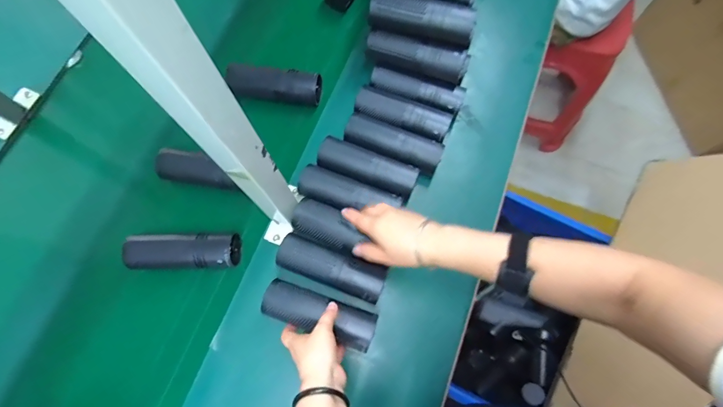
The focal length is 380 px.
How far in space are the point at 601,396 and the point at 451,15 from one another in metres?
0.671

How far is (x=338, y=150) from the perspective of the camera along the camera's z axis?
0.606 m

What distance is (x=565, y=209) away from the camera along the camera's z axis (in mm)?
1358

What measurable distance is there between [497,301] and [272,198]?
296 mm

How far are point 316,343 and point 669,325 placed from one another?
353mm

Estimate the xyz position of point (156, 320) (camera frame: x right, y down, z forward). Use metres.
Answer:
(-0.437, 0.249, 0.804)

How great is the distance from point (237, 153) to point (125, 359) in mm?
604

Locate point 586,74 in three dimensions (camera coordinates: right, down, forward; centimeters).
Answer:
(65.8, -37.7, 109.2)

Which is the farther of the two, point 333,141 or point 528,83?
point 528,83

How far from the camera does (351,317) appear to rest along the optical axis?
0.525 metres

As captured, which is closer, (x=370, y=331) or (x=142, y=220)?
(x=370, y=331)

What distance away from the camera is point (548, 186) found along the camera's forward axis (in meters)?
1.439

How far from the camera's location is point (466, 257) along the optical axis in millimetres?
430

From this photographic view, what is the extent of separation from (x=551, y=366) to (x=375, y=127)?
74.3cm

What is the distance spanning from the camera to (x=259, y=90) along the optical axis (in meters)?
0.661

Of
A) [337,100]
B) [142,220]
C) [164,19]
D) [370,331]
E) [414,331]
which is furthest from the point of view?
[142,220]

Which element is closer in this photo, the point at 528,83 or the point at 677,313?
the point at 677,313

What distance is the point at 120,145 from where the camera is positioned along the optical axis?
0.853 m

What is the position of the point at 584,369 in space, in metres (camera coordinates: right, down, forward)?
(0.383, 0.285, 0.639)

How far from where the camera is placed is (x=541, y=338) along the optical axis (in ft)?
2.988

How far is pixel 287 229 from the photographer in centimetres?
60.7

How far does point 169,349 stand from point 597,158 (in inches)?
64.64

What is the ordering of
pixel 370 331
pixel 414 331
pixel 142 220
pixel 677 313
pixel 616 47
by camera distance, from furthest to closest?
pixel 616 47, pixel 142 220, pixel 414 331, pixel 370 331, pixel 677 313
